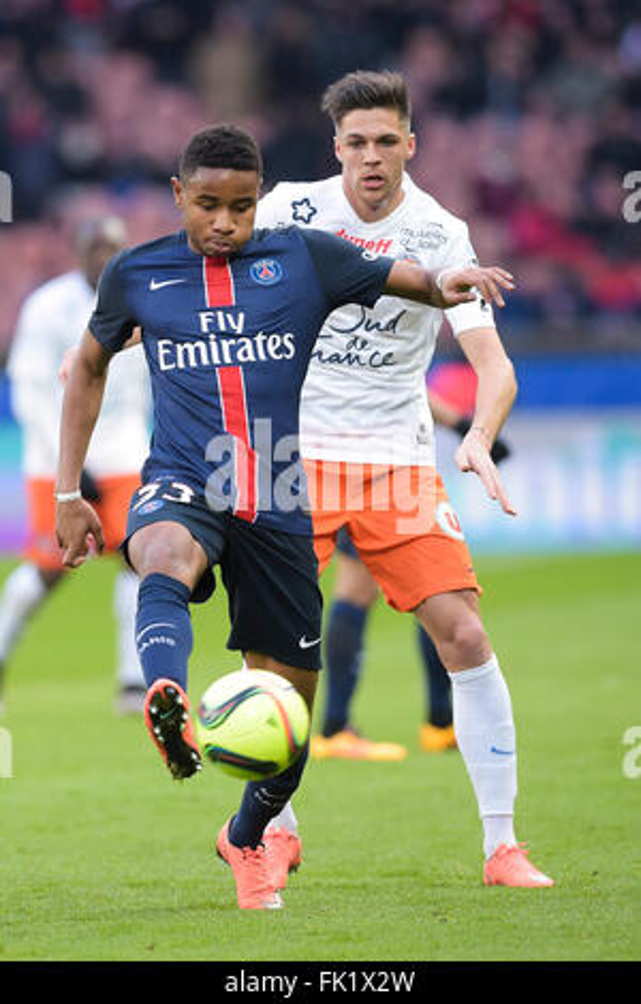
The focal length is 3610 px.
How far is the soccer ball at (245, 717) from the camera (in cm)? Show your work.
Edge pixels: (195, 724), (310, 724)
Real size ≈ 28.5 cm
Size in the image = 310 - 195 = 115 px
Depth = focal length · real size / size in the image = 3610 · 28.5 / 115 = 894.7 cm
